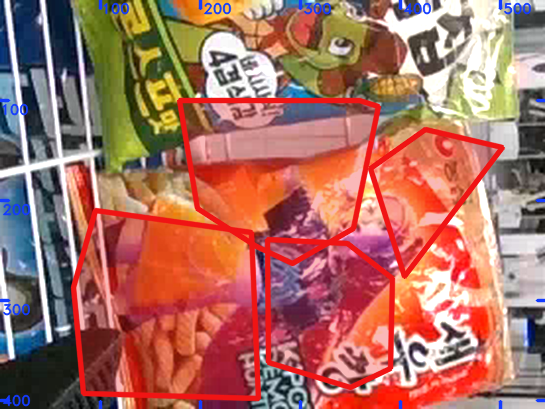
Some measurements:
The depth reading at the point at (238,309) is sixteen inches.
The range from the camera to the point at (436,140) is seventeen inches.
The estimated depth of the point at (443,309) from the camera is sixteen inches.
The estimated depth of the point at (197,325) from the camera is sixteen inches.
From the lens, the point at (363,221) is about sixteen inches away.
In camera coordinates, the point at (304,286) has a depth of sixteen inches.
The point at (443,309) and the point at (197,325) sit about five inches from each other.
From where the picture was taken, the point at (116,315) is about sixteen inches away.
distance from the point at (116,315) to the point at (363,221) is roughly five inches
